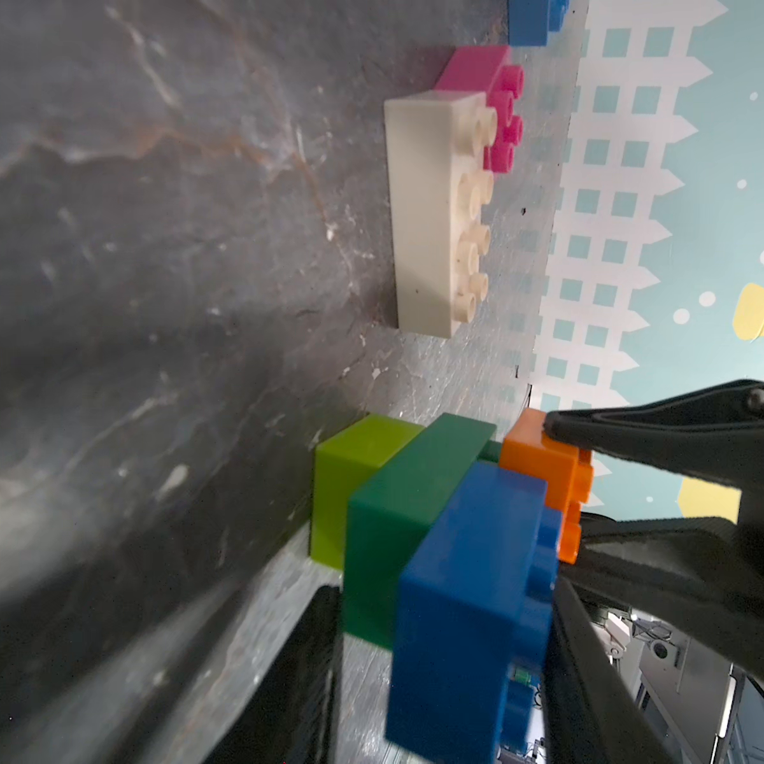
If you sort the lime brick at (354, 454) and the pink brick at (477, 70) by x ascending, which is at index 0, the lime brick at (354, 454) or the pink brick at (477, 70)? the lime brick
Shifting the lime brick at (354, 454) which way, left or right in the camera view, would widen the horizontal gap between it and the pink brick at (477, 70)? left
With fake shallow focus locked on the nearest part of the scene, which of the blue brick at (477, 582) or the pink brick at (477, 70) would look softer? the pink brick
